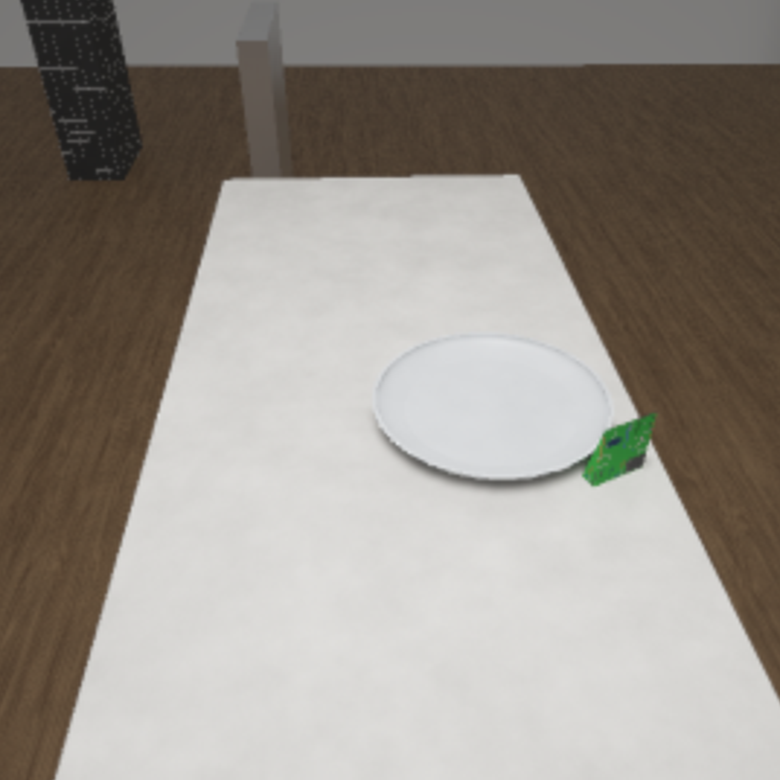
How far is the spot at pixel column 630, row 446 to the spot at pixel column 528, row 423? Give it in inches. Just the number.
4.8
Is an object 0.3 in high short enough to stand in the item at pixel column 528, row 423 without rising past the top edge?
yes
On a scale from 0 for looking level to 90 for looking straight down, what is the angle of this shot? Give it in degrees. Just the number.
36
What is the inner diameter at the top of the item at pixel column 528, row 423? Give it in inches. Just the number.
9.9
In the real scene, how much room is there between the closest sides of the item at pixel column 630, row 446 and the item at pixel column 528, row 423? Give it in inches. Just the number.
0.4
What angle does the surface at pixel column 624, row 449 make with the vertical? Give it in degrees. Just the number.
0
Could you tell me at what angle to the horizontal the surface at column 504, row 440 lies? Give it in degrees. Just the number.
0
